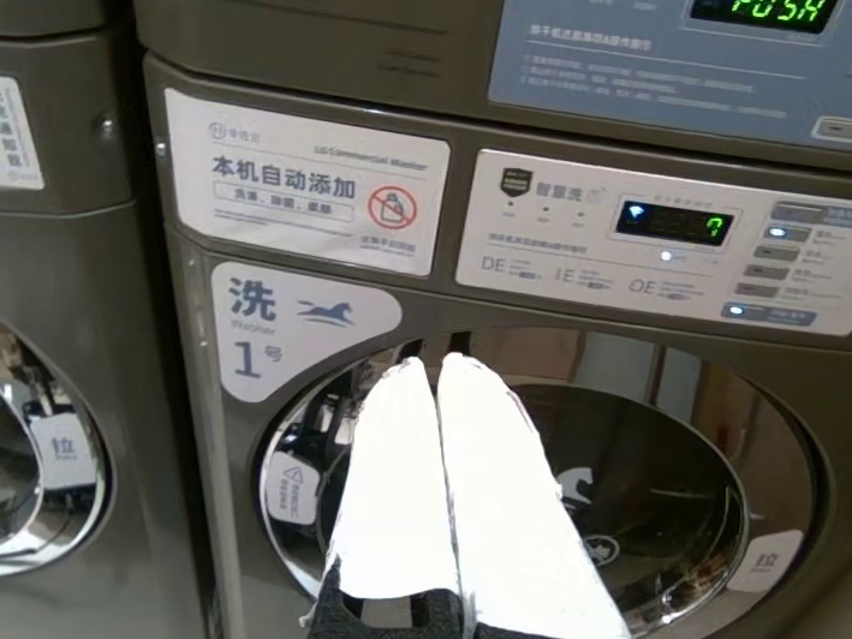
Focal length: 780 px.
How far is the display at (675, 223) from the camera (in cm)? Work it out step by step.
True span ≈ 6.8 cm
Opposite edges: (620, 216), (727, 231)
Span in pixels = √((727 − 620)² + (231 − 216)²) = 108 px
Depth = focal length × true span / span in pixels = 780 × 6.8 / 108 = 49.1 cm
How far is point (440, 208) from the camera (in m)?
0.510
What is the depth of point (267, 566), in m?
0.883
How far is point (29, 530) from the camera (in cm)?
89.6
